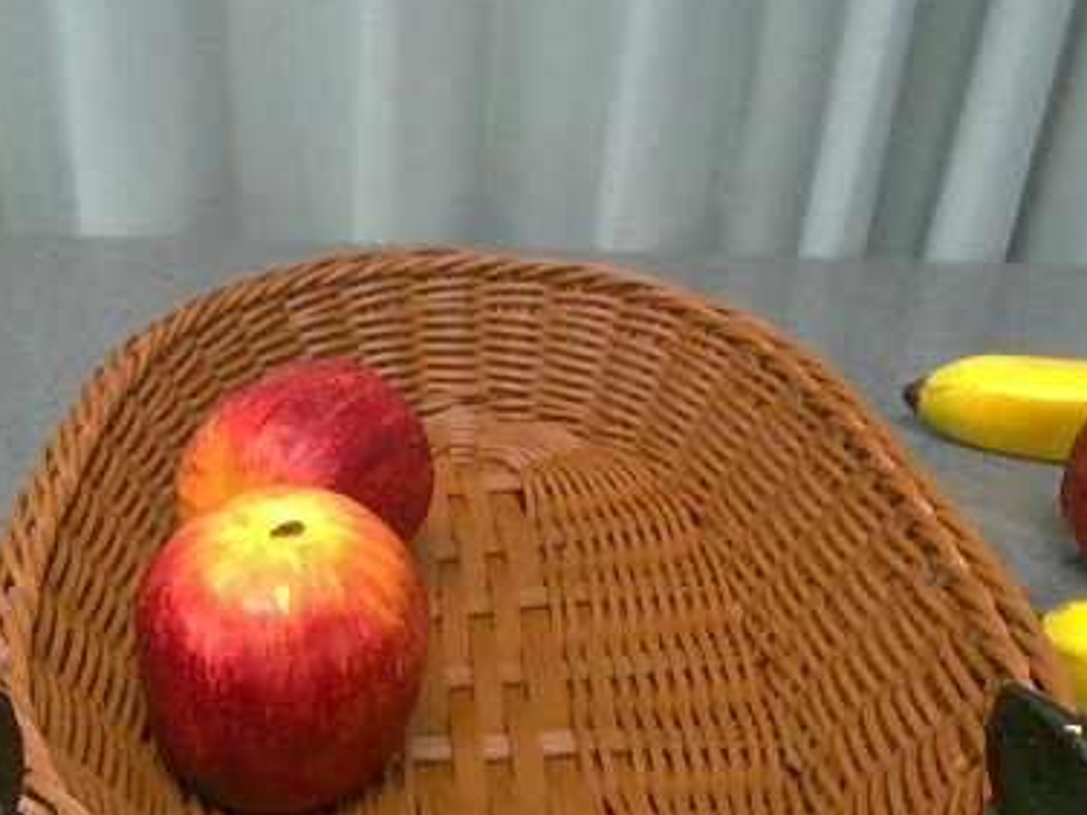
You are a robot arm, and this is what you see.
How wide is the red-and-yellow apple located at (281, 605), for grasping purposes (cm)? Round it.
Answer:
6 centimetres or so.
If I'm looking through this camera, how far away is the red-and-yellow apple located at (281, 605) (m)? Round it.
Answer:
0.24 metres from the camera.
